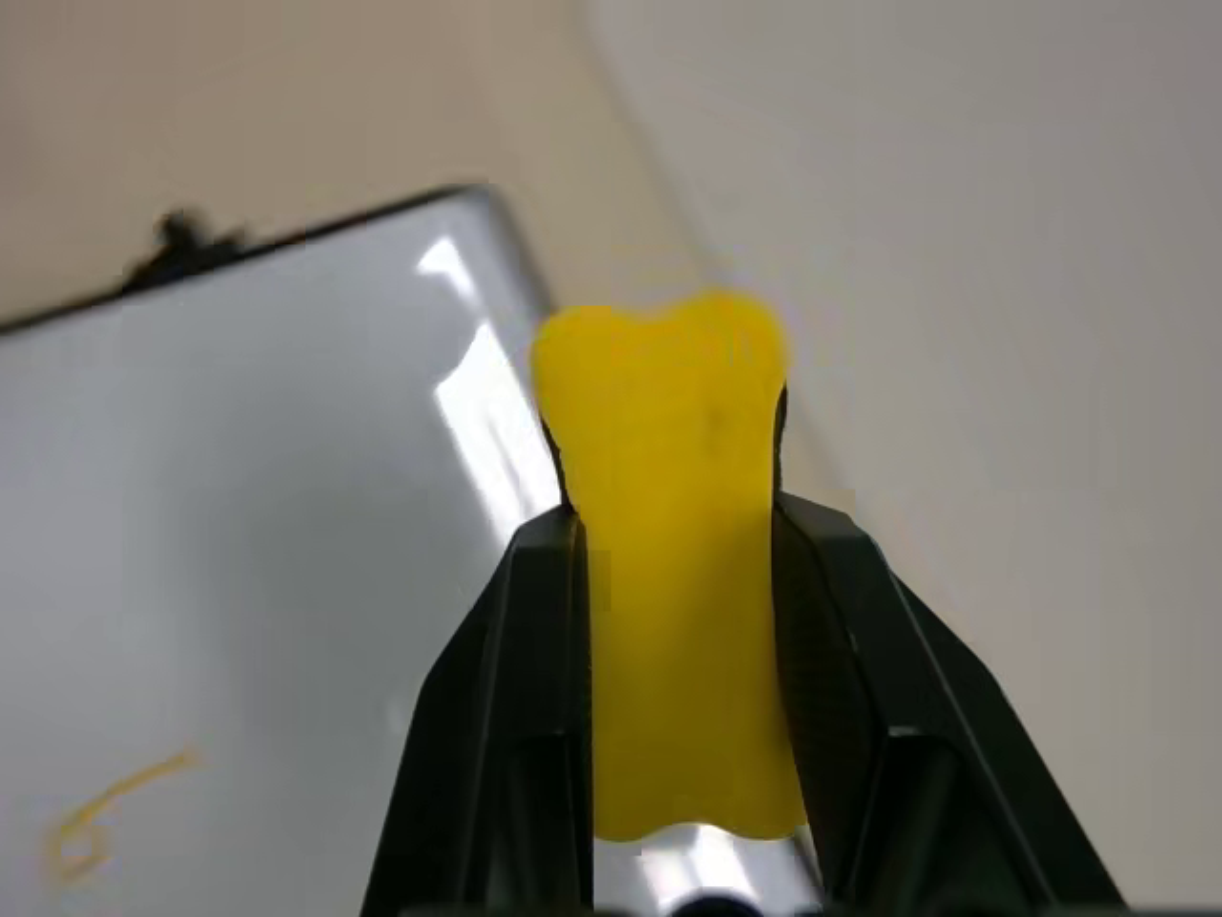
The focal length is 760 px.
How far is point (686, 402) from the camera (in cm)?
9.4
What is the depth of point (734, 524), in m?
0.091
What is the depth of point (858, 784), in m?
0.065
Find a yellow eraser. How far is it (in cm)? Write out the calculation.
Position in the image: (678, 554)
Edge pixels: (658, 312), (677, 824)
Size in pixels = √((677 − 658)² + (824 − 312)²) = 512 px
Actual size ≈ 6.2 cm
Distance from the camera = focal length × actual size / size in pixels = 760 × 6.2 / 512 = 9.2 cm
